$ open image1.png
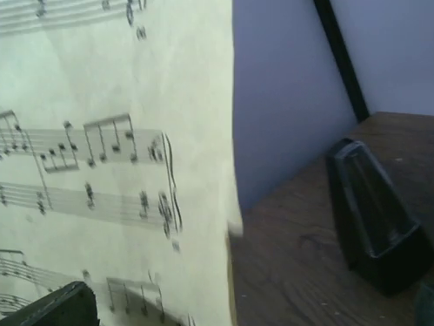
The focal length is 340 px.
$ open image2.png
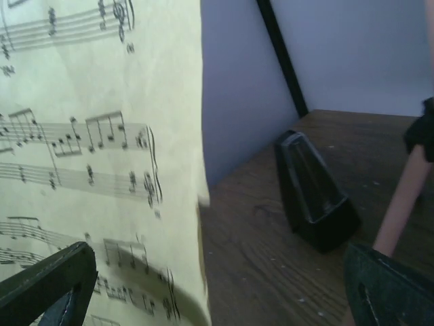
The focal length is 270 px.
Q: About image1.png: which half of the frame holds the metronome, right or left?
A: right
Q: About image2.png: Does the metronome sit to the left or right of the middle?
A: right
